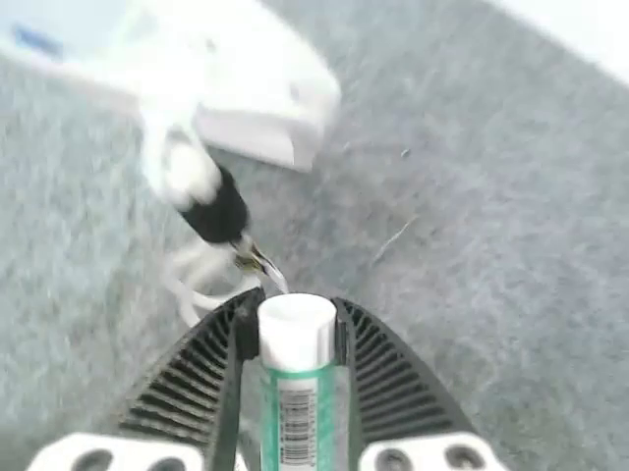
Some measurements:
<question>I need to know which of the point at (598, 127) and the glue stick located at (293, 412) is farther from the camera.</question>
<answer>That's the point at (598, 127).</answer>
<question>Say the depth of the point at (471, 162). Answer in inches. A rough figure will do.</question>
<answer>Roughly 13 inches.</answer>
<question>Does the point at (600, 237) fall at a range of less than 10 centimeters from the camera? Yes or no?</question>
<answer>No.</answer>
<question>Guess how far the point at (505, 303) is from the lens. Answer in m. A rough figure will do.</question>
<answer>Somewhere near 0.28 meters.</answer>
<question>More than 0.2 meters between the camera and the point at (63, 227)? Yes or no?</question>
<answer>Yes.</answer>
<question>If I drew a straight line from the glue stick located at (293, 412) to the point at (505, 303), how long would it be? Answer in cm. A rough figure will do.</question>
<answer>I'd say 20 centimeters.</answer>
